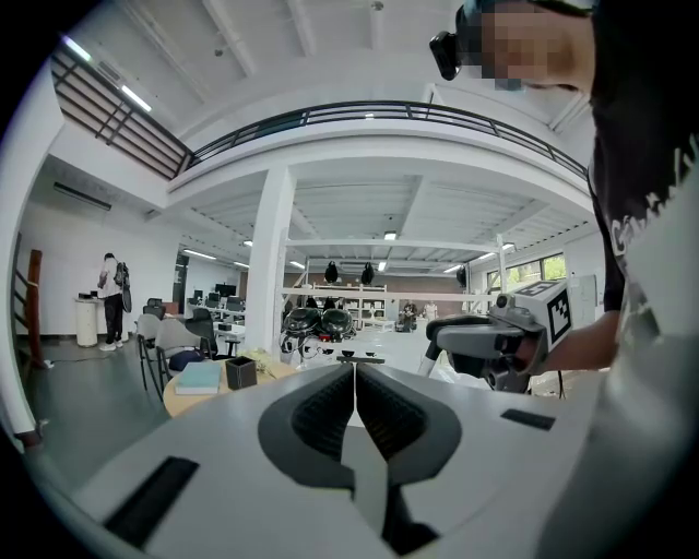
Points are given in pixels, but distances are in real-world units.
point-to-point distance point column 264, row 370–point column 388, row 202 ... 2.6m
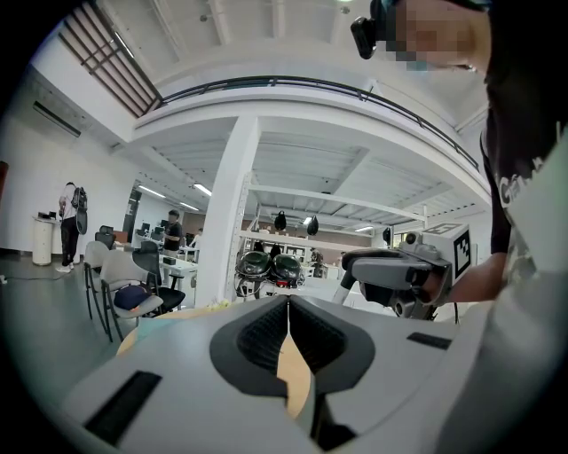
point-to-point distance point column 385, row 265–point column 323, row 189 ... 3.3m
